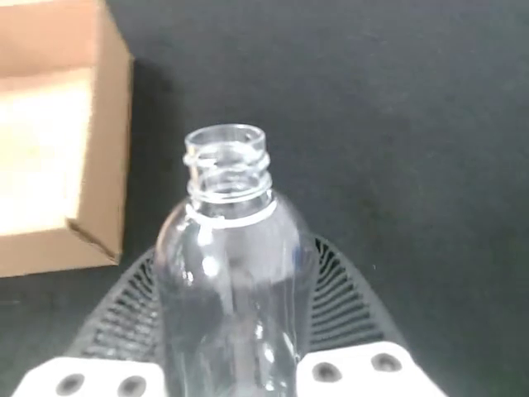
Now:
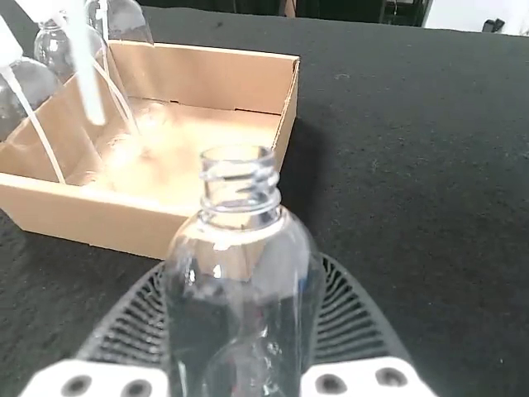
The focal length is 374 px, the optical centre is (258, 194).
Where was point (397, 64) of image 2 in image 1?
out of view
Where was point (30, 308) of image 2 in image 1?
out of view
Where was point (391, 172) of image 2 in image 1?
[257, 119]
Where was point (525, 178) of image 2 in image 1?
[387, 89]
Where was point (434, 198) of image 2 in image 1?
[302, 136]
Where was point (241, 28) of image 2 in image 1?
out of view
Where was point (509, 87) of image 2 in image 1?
out of view
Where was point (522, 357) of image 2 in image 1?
[404, 275]
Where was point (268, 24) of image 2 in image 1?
out of view
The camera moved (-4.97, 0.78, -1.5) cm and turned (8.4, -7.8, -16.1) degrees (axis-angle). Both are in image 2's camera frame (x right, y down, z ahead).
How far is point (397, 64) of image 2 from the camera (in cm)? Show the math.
Same point in image 1: out of view, so can't triangulate
Estimated depth ~ 36.0 cm
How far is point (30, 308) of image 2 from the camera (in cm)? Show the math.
Same point in image 1: out of view, so can't triangulate
Estimated depth ~ 20.4 cm
